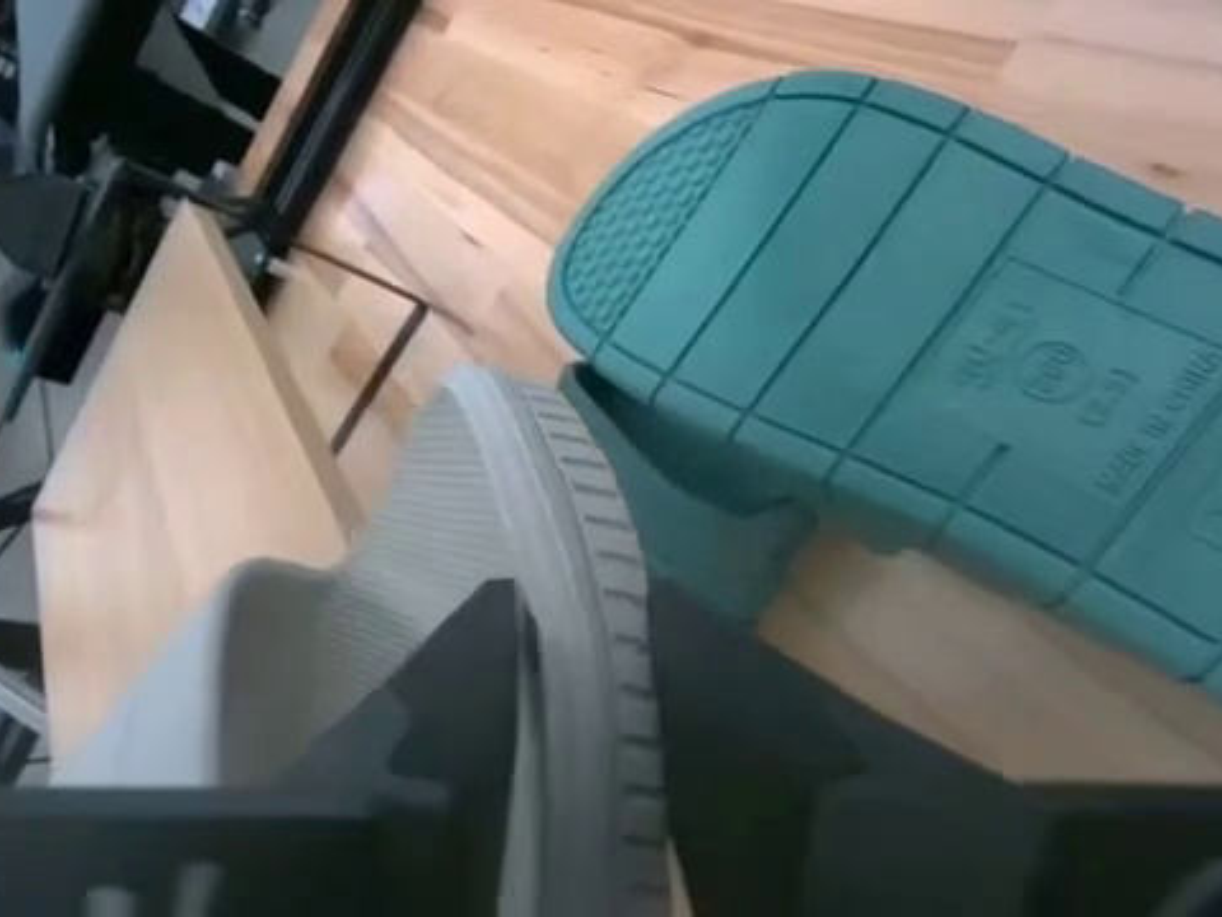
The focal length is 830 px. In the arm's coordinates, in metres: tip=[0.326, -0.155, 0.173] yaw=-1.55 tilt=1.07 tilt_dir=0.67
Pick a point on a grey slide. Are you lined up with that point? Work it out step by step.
Grey slide: pixel (505, 510)
Going straight down, the gripper lands at: (1038, 714)
Error right in the picture ≈ 0.000 m
Error up in the picture ≈ 0.009 m
Picture right, in the arm's axes = (cos(yaw), sin(yaw)) = (cos(-1.55), sin(-1.55)) = (0.021, -1.000)
Picture up, in the arm's axes = (-sin(yaw), cos(yaw)) = (1.000, 0.021)
Move = error right × picture right + error up × picture up = 0.000 × (0.021, -1.000) + 0.009 × (1.000, 0.021) = (0.009, 0.000) m
Target = tip + move = (0.326, -0.155) + (0.009, 0.000) = (0.335, -0.155) m
Length of the move = √(0.009² + 0.000²) = 0.009 m
Lined up (within 0.02 m)? 0.009 < 0.02, so yes
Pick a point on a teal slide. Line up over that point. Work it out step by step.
Teal slide: pixel (1004, 347)
Going straight down, the gripper lands at: (1038, 714)
Error right in the picture ≈ 0.030 m (as if seen from straight overhead; perspective puts the point's pixel left of the landing spot)
Error up in the picture ≈ 0.071 m
Picture right, in the arm's axes = (cos(yaw), sin(yaw)) = (cos(-1.55), sin(-1.55)) = (0.021, -1.000)
Picture up, in the arm's axes = (-sin(yaw), cos(yaw)) = (1.000, 0.021)
Move = error right × picture right + error up × picture up = 0.030 × (0.021, -1.000) + 0.071 × (1.000, 0.021) = (0.072, -0.029) m
Target = tip + move = (0.326, -0.155) + (0.072, -0.029) = (0.398, -0.184) m
Length of the move = √(0.072² + (-0.029)²) = 0.078 m
Lined up before the move (within 0.02 m)? 0.078 ≥ 0.02, so no
